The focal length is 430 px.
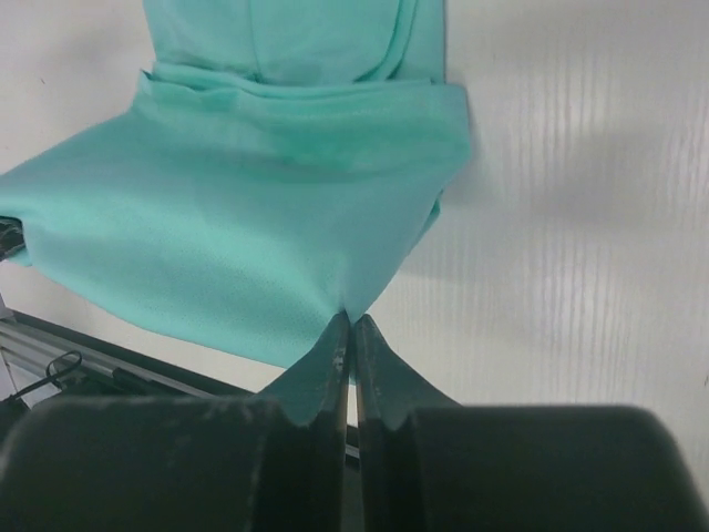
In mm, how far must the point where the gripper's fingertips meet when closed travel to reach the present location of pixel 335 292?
13

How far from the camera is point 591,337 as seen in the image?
22.5cm

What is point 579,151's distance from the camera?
205 mm

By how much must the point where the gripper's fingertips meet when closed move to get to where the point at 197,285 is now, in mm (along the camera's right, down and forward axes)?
(-68, -12, 41)

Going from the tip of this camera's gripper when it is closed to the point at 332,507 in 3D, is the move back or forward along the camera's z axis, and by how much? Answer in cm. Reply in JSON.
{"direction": "back", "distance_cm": 8.5}

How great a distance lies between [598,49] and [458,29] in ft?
0.220

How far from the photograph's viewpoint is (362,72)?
23.4 centimetres

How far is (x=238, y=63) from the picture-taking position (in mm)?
273

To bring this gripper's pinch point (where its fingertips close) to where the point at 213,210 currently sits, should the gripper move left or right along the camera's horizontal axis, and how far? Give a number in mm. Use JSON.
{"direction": "left", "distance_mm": 63}

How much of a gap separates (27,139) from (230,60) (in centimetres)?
31.8

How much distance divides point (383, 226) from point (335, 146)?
90mm

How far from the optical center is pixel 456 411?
0.104 feet

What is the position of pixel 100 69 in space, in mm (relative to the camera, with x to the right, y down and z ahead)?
(-213, -171, 355)

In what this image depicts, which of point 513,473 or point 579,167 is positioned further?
point 579,167

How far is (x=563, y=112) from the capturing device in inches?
8.01

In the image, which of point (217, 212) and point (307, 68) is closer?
point (217, 212)

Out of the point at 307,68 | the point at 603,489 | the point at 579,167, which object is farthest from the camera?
the point at 307,68

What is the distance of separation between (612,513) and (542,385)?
0.242 metres

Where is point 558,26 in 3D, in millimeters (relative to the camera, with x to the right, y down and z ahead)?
(95, -114, 195)

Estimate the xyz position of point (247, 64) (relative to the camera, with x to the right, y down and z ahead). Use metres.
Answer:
(-0.068, -0.132, 0.270)

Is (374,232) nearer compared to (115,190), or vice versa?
(374,232)

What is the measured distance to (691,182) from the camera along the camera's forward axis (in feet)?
0.614

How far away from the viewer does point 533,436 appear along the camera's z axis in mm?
30

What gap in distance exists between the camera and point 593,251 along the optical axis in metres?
0.214

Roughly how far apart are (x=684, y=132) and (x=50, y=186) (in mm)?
302

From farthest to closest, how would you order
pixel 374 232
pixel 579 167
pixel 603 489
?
pixel 579 167 > pixel 374 232 > pixel 603 489

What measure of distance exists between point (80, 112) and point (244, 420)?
455 mm
